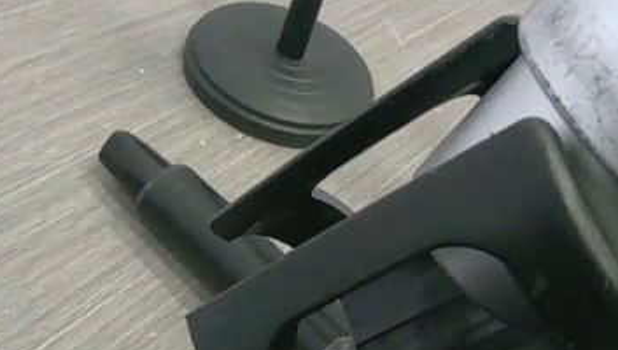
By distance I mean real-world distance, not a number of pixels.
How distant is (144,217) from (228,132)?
0.300ft

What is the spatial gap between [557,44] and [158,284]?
0.943 ft

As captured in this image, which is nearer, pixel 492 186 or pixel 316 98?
pixel 492 186

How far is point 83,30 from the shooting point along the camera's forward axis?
1.471 feet

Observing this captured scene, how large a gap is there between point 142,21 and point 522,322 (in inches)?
16.67

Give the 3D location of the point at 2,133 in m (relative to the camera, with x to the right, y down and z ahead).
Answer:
(-0.136, -0.017, 0.381)

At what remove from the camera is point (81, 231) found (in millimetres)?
353

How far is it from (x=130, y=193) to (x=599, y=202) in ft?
1.010

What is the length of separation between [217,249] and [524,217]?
0.891 feet

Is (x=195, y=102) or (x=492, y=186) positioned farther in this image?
(x=195, y=102)

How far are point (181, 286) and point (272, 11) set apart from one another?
0.681 feet

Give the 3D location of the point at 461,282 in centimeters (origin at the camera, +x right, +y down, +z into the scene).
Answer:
(1.7, 1.2, 8.0)

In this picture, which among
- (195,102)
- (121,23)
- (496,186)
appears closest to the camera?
(496,186)

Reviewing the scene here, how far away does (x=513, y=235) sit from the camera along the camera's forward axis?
6.9 cm

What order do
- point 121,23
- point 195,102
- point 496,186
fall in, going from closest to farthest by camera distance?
1. point 496,186
2. point 195,102
3. point 121,23

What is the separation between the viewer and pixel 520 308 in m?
0.076

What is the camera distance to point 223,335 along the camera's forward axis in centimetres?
8.4

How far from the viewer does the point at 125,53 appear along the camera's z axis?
0.446 m

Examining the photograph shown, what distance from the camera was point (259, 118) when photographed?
16.71 inches

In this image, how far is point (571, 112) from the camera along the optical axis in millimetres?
75

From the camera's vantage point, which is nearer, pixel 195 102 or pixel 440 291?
pixel 440 291

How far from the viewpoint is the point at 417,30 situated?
0.564 metres

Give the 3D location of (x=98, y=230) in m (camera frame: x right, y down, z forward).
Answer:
(-0.090, 0.026, 0.355)
